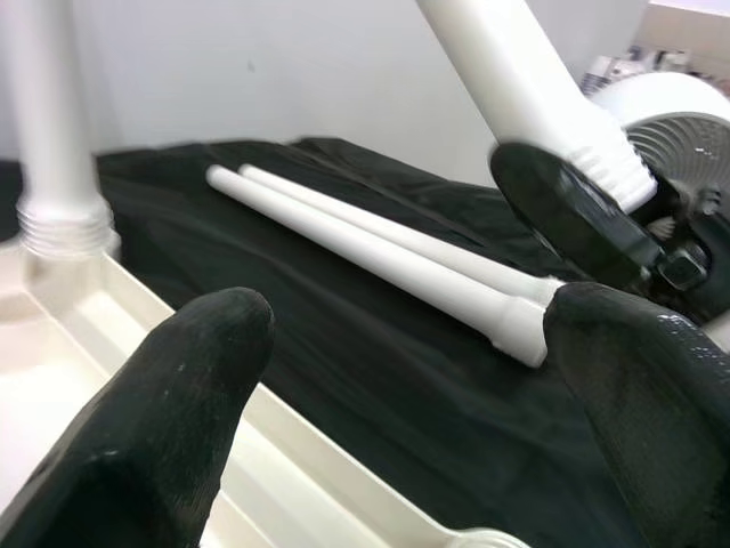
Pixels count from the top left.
**If you measured straight from the cloth at [331, 308] to point [621, 379] with a ruler, what would you get?**
The 3D distance between the cloth at [331, 308] and point [621, 379] comes to 295 mm.

**Do you think point [301, 254] or the cloth at [331, 308] is closer to the camera?**
Of point [301, 254] and the cloth at [331, 308], the camera is closer to the cloth at [331, 308].

**At what distance from the camera does point [621, 379] appear?**
Point [621, 379] is at a depth of 75 mm.

**Depth of point [448, 352] from the viewer?**
The z-distance from the camera to point [448, 352] is 342 mm.

